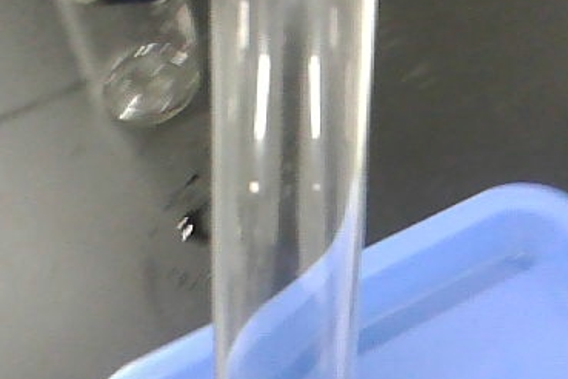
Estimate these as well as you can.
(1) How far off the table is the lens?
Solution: It's 0.346 m up.
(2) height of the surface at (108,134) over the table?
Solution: Its height is 0.000 m.
